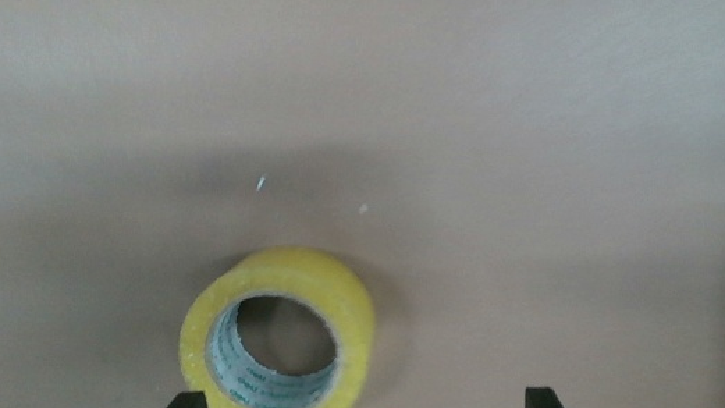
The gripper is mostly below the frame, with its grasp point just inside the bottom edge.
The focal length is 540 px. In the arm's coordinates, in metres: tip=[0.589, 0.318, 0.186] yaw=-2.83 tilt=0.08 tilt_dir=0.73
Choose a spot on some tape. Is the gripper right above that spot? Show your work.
Tape: at (265, 403)
Where the gripper would land: (402, 254)
Error right in the image: about -0.083 m
Error up in the image: about -0.086 m
Image right, in the arm's axes = (cos(yaw), sin(yaw)) = (cos(-2.83), sin(-2.83)) = (-0.952, -0.307)
Image up, in the arm's axes = (-sin(yaw), cos(yaw)) = (0.307, -0.952)
Move = error right * image right + error up * image up = -0.083 * (-0.952, -0.307) + (-0.086) * (0.307, -0.952) = (0.053, 0.107) m
Goal = tip + move = (0.589, 0.318) + (0.053, 0.107) = (0.642, 0.425) m
Distance to move = sqrt(0.053^2 + 0.107^2) = 0.119 m
Lined up (within 0.02 m)? 0.119 >= 0.02, so no
